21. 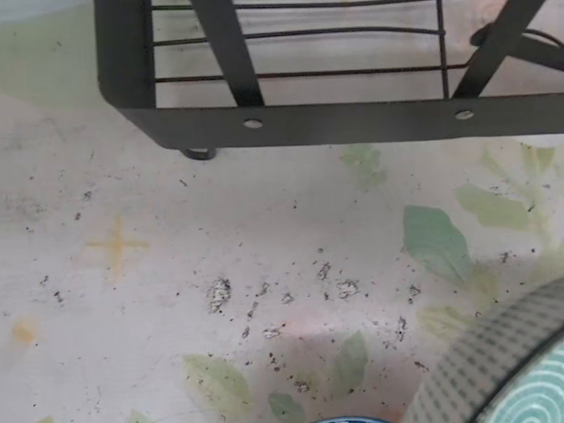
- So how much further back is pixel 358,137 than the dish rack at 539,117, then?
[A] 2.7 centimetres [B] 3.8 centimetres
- [B] 3.8 centimetres
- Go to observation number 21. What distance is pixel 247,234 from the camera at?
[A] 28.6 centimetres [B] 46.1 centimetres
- [A] 28.6 centimetres
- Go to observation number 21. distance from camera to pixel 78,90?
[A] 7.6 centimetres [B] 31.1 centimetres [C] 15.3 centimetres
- [B] 31.1 centimetres
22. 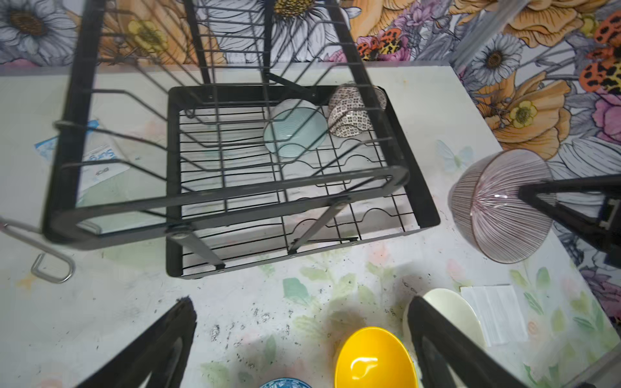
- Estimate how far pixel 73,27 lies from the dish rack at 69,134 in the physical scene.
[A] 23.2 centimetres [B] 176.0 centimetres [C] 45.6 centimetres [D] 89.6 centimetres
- [C] 45.6 centimetres
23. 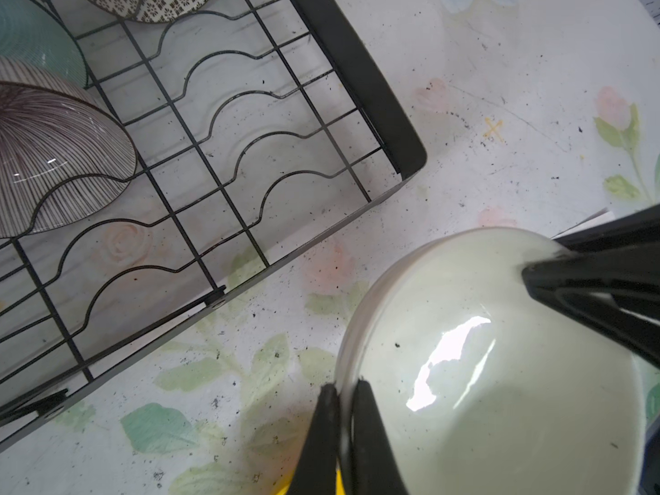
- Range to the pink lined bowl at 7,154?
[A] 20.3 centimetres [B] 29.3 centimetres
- [A] 20.3 centimetres
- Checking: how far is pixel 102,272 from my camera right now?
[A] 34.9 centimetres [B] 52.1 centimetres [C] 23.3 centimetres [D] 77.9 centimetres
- [C] 23.3 centimetres
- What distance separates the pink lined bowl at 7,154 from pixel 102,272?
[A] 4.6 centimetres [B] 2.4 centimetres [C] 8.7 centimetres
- [C] 8.7 centimetres
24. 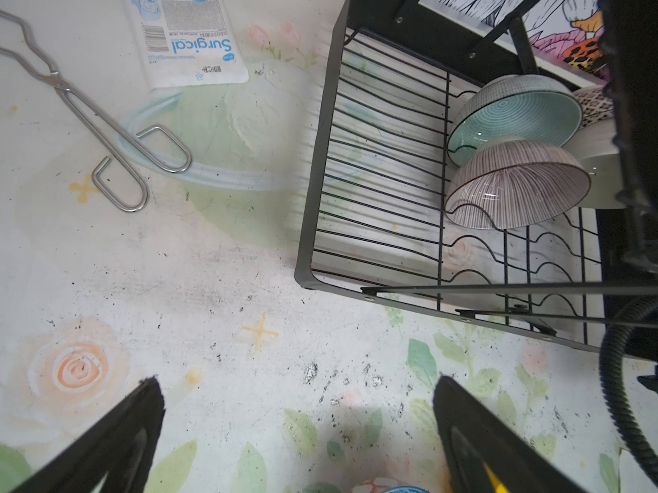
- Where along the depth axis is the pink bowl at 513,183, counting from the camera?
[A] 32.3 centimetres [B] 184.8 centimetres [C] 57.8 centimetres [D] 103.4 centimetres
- [A] 32.3 centimetres
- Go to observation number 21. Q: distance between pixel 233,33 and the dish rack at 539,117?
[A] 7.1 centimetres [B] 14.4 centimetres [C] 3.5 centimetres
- [B] 14.4 centimetres
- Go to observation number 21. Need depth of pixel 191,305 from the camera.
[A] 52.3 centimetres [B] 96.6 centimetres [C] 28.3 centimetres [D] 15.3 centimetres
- [C] 28.3 centimetres
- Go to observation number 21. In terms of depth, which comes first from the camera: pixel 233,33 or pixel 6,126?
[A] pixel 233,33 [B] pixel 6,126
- [A] pixel 233,33
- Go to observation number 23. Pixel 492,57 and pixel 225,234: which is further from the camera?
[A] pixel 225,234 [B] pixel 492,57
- [B] pixel 492,57
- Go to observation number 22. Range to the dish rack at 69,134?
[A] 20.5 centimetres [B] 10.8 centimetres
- [B] 10.8 centimetres
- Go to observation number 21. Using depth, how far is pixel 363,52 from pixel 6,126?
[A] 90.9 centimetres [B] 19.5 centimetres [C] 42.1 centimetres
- [B] 19.5 centimetres
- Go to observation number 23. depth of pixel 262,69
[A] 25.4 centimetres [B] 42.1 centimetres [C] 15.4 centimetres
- [A] 25.4 centimetres
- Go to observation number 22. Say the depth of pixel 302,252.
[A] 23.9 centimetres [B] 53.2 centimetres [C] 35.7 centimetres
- [C] 35.7 centimetres
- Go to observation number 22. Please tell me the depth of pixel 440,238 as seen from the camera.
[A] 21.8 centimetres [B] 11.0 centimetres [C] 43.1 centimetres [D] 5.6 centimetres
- [C] 43.1 centimetres
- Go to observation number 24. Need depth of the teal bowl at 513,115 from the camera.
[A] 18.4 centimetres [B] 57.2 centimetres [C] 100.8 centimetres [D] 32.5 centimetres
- [D] 32.5 centimetres
